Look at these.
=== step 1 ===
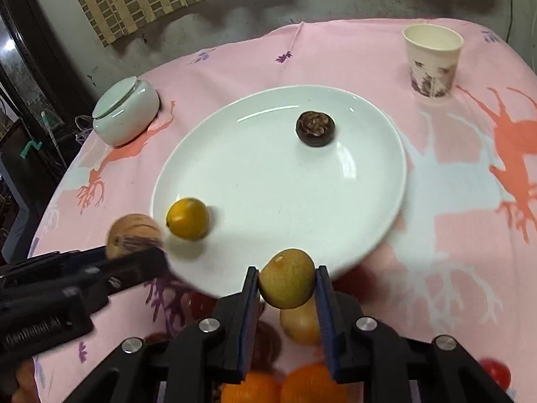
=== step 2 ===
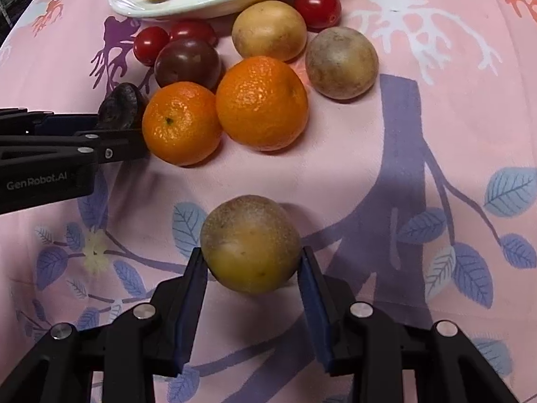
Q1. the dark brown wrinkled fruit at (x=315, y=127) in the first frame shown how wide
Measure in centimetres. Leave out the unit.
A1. 4.1

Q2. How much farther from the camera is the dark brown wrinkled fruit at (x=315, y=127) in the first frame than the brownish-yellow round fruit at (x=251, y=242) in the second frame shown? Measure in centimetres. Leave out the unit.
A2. 16.2

